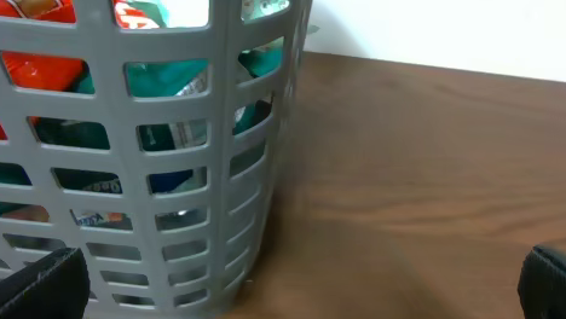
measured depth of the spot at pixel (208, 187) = 6 in
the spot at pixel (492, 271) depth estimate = 12 in
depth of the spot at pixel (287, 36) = 5 in
